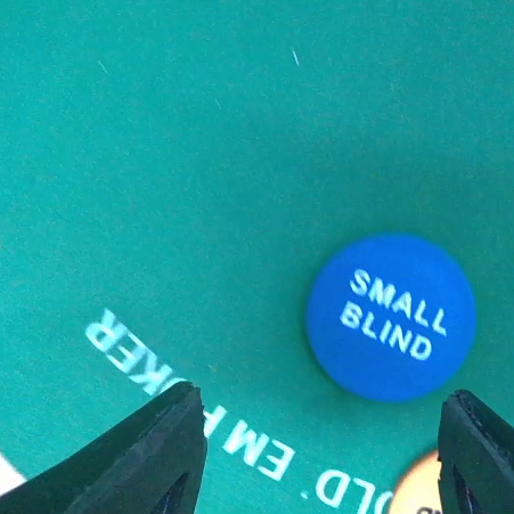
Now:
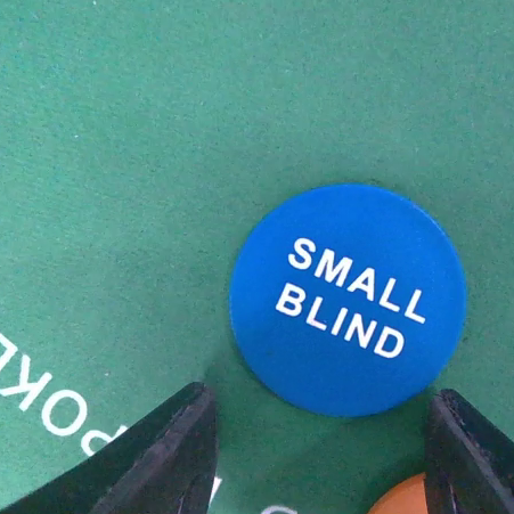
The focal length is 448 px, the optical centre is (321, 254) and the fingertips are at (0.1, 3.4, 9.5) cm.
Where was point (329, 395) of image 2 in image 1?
[377, 385]
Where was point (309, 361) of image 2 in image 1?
[363, 360]
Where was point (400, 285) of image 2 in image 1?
[429, 305]
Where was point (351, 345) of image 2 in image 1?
[394, 349]
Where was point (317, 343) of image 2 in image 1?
[369, 347]
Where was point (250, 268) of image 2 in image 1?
[322, 290]
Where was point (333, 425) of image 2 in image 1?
[378, 409]
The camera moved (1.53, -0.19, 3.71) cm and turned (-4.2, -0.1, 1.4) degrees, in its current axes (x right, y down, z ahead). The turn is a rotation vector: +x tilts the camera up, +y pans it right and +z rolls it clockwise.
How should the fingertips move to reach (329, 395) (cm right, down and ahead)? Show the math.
Same point in image 1: (377, 385)
Lens distortion: small
Without the rotation = (377, 385) rotated by (4.2, 0.1, -1.4) degrees = (379, 349)
Parallax in x = 379 − 329 = 50 px
Pixels from centre = 379 − 321 = 58 px
Depth = (focal length × move right − pixels from centre × move ahead) / parallax = (448 × 1.53 − 58 × 3.71) / 50 = (685.44 − 215.18) / 50 = 470.26 / 50 = 9.4 cm
Right of the camera = (x − centre x) × depth / focal length = (329 − 321) × 9.4 / 448 = 0.2 cm
Down from the camera = (y − centre y) × depth / focal length = (395 − 254) × 9.4 / 448 = 3.0 cm
Offset = (right, down, depth) − fingertips = (0.2, 3.0, 9.4) − (0.1, 3.4, 9.5) = (0.1, -0.4, -0.1) cm
Would closing now pinch that exact spot? yes
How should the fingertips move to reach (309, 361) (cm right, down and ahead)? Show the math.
Same point in image 1: (363, 360)
Lens distortion: small
Without the rotation = (363, 360) rotated by (4.2, 0.1, -1.4) degrees = (365, 325)
Parallax in x = 365 − 309 = 56 px
Pixels from centre = 365 − 321 = 44 px
Depth = (focal length × move right − pixels from centre × move ahead) / parallax = (448 × 1.53 − 44 × 3.71) / 56 = (685.44 − 163.24) / 56 = 522.2 / 56 = 9.3 cm
Right of the camera = (x − centre x) × depth / focal length = (309 − 321) × 9.3 / 448 = -0.2 cm
Down from the camera = (y − centre y) × depth / focal length = (361 − 254) × 9.3 / 448 = 2.2 cm
Offset = (right, down, depth) − fingertips = (-0.2, 2.2, 9.3) − (0.1, 3.4, 9.5) = (-0.3, -1.2, -0.2) cm
Would closing now pinch that exact spot? maybe
